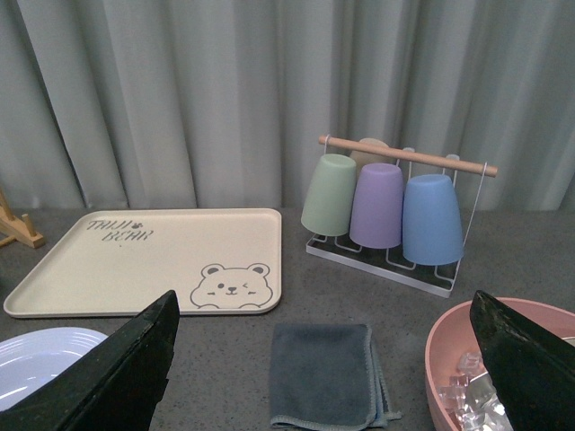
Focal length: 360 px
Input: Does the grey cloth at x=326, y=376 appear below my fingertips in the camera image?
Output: yes
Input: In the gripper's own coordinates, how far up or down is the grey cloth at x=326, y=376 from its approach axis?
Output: down: 27.0 cm
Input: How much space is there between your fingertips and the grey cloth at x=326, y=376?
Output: 32.3 cm
